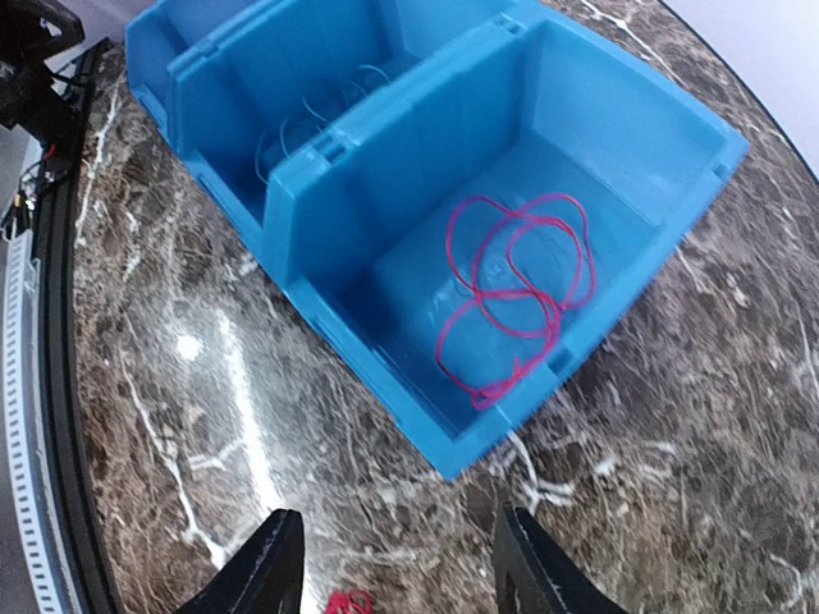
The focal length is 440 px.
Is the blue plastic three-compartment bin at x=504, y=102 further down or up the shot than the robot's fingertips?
up
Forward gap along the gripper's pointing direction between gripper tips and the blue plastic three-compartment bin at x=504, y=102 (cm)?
23.3 cm
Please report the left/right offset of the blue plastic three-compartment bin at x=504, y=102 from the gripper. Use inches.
right 2.7 in
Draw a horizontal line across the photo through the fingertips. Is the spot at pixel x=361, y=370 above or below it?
above
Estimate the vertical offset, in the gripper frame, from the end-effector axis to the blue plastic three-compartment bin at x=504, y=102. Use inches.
up 3.8 in
